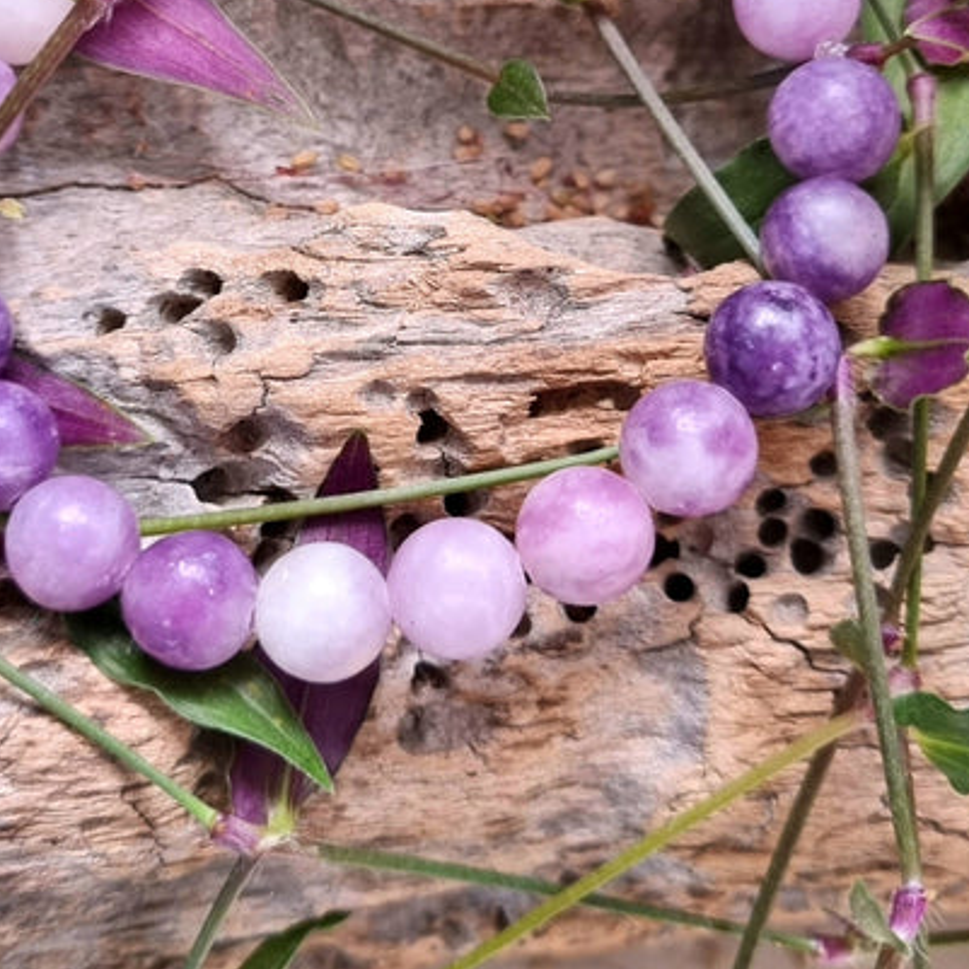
Whats the length of the purple leaf located at column 317, row 699
Use a full sentence. Answer: The span of the purple leaf located at column 317, row 699 along its longest direction is 1 inch.
How long is the green stem located at column 542, row 888 in reality? Use a full sentence. Answer: In real life, the green stem located at column 542, row 888 is about 1 inch long.
